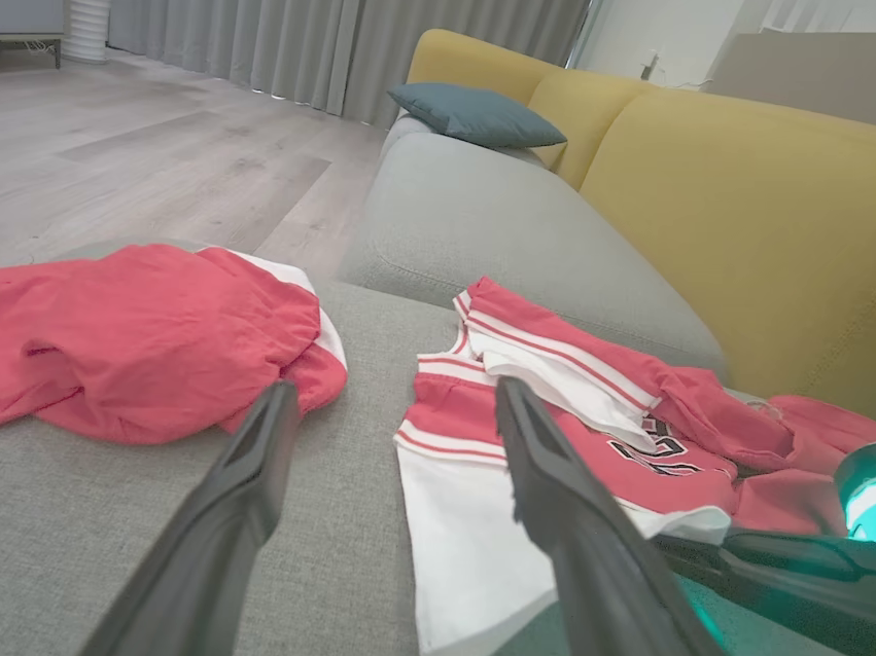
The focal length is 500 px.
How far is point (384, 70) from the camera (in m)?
3.356
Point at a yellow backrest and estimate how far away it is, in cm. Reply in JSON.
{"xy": [765, 226], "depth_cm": 75.8}
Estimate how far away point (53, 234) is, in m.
1.116
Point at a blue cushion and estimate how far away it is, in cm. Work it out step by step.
Position in the image: (477, 113)
Edge pixels: (390, 90), (565, 141)
Span in the image = sqrt((565 - 390)**2 + (141 - 90)**2) = 182 px
Physical span ~ 64.0 cm
Depth = focal length * physical span / span in the image = 500 * 64.0 / 182 = 175.8 cm
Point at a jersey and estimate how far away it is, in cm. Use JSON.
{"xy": [614, 464], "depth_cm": 30.5}
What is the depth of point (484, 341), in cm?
37.8
